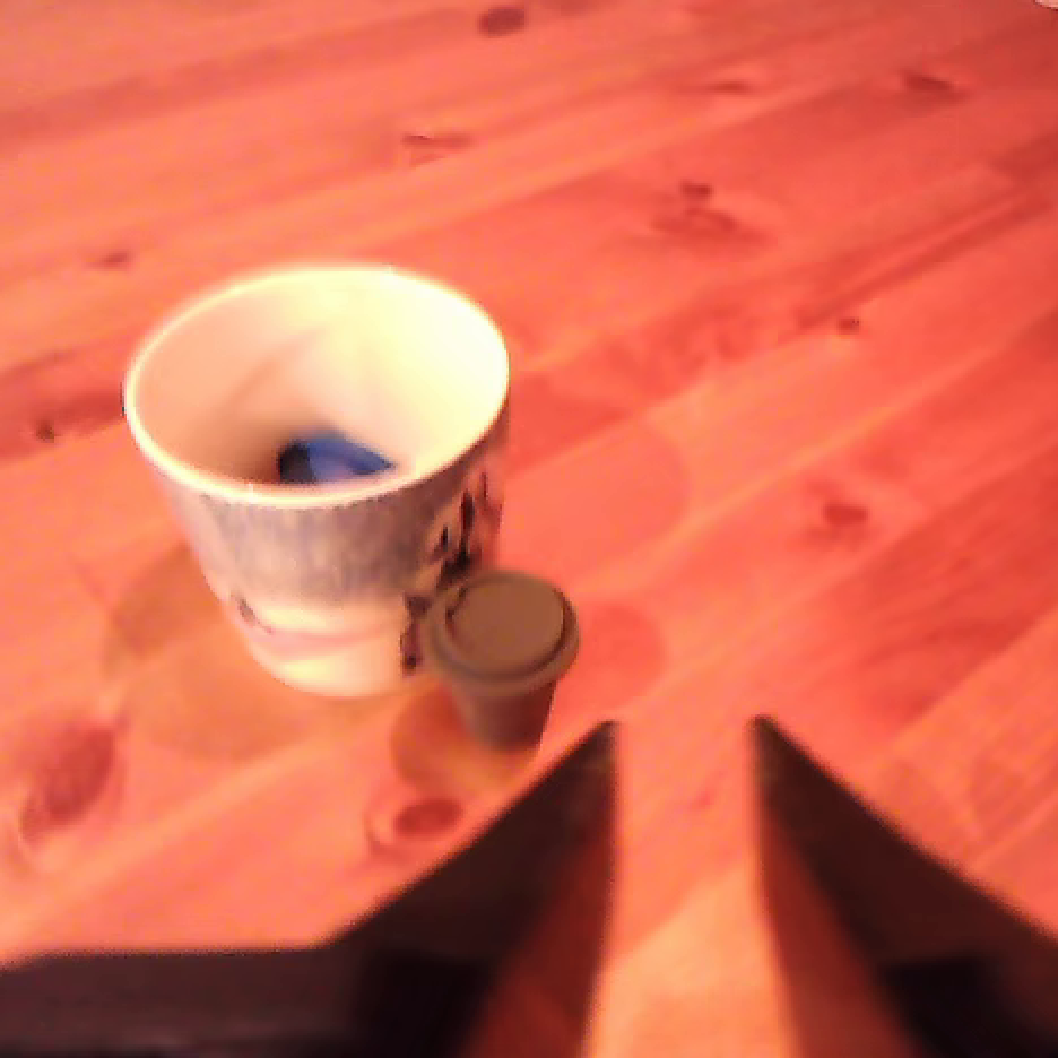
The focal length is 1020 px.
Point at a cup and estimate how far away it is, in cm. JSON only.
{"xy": [378, 356], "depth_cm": 27.1}
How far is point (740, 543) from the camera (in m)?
0.315
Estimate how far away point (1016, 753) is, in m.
0.271
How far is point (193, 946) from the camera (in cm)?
22.4
